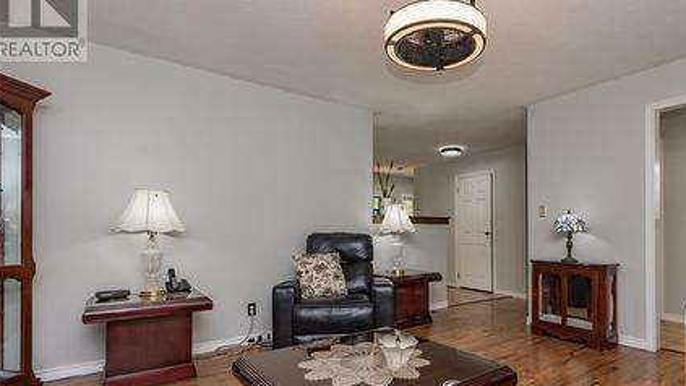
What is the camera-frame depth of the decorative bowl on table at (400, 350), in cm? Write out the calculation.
Edge pixels: (386, 331), (401, 369)
Real size across the view ≈ 21.4 cm
Size in the image = √((401 − 386)² + (369 − 331)²) = 41 px
Focal length ≈ 380 px
Distance from the camera = focal length × real size ÷ size in the image = 380 × 21.4 ÷ 41 = 198.3 cm
